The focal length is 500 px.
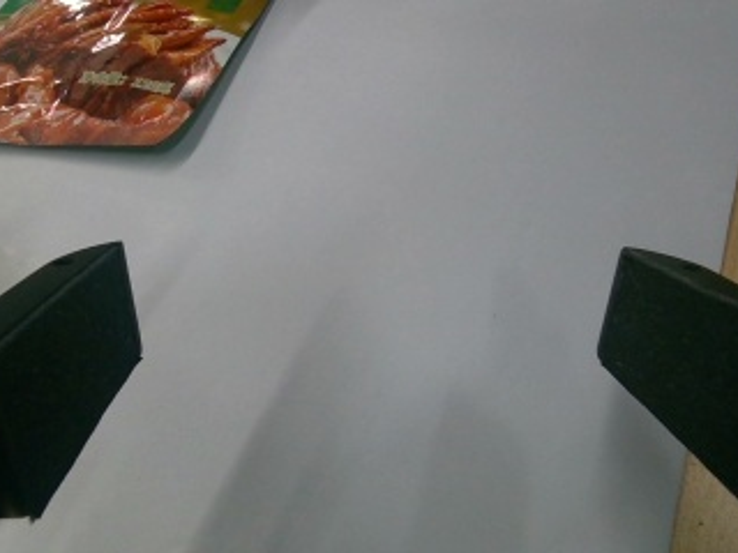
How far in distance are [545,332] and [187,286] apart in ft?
0.350

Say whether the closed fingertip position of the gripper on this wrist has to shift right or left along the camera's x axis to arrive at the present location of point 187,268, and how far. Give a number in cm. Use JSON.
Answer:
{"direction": "left", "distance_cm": 6.1}

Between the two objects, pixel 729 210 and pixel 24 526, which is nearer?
pixel 24 526

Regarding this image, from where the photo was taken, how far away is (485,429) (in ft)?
0.403

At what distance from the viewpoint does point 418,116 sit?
188 millimetres

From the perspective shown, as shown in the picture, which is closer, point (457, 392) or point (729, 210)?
point (457, 392)

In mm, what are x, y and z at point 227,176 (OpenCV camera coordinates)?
(-53, -37, 182)

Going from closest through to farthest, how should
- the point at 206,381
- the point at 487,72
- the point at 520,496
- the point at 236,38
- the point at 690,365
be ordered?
the point at 690,365 < the point at 520,496 < the point at 206,381 < the point at 487,72 < the point at 236,38

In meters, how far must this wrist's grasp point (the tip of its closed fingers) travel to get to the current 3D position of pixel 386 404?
0.035

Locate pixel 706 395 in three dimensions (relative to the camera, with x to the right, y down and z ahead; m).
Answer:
(0.050, 0.018, 0.078)

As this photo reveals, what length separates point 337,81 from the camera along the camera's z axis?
0.205 metres

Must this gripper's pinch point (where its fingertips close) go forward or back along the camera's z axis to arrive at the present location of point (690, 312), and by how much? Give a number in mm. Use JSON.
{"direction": "back", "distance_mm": 33}

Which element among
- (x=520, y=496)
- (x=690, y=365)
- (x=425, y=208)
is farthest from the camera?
(x=425, y=208)

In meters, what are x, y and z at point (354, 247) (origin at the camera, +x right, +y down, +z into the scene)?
(-0.005, -0.009, 0.158)

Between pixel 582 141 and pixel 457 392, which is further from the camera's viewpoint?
pixel 582 141

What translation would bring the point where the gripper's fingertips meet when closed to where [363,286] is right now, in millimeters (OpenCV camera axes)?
(-4, 1, 37)

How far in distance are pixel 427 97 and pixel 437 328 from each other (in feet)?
0.325

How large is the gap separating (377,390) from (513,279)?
0.050 metres

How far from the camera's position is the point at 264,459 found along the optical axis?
4.88 inches

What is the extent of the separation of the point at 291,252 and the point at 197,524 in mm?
81

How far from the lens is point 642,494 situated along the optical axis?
4.40 inches

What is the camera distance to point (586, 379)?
127 mm

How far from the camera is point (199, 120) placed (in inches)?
7.93

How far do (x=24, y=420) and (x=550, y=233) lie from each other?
13.8cm

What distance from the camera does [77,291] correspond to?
0.075 meters

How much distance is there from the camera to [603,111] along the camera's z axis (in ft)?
0.586

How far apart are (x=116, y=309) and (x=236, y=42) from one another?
0.570 ft
